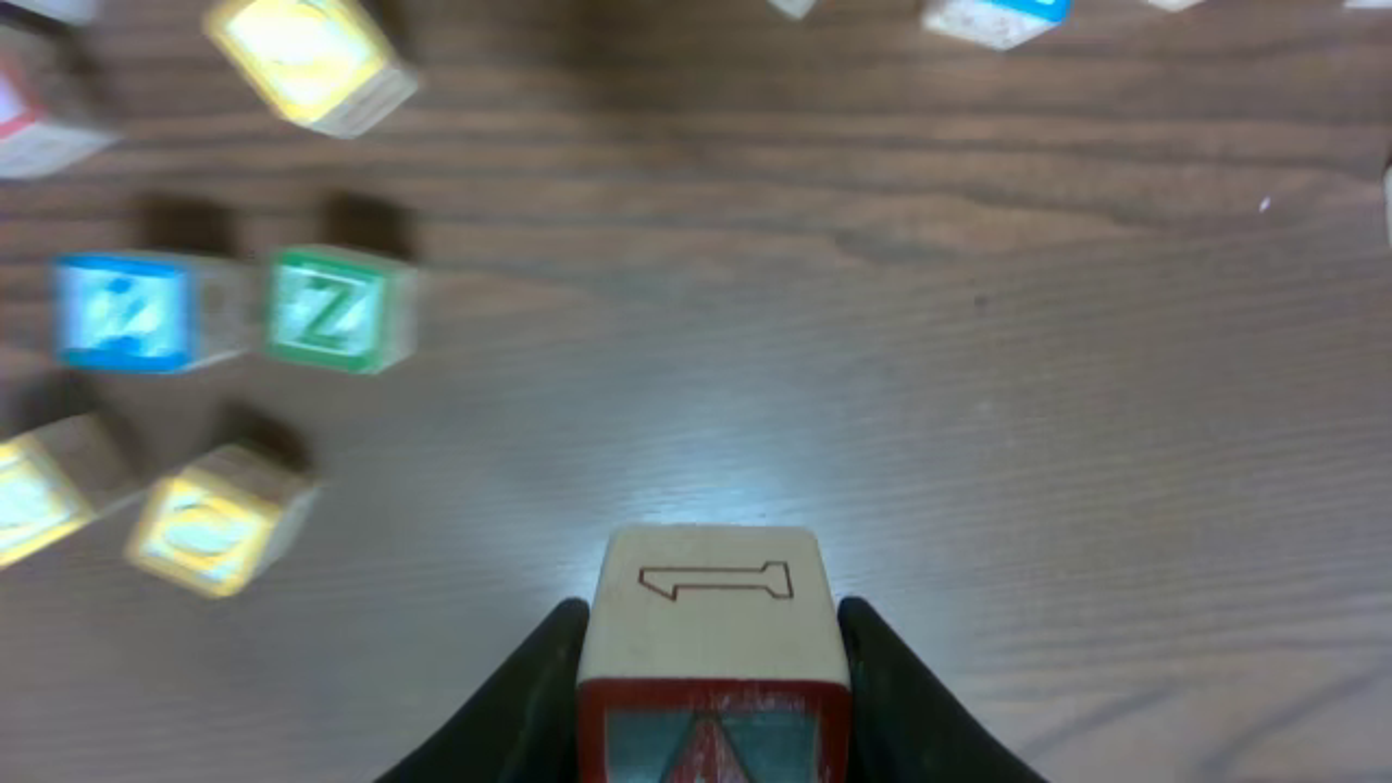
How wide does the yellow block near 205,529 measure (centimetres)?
3.4 cm
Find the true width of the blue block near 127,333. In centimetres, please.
3.4 cm
